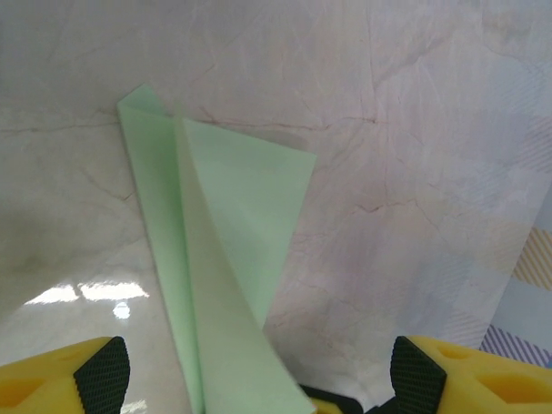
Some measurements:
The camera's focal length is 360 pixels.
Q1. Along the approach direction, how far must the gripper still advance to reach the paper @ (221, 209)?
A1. 5.6 cm

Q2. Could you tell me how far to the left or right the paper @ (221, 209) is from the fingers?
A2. left: 1.4 cm

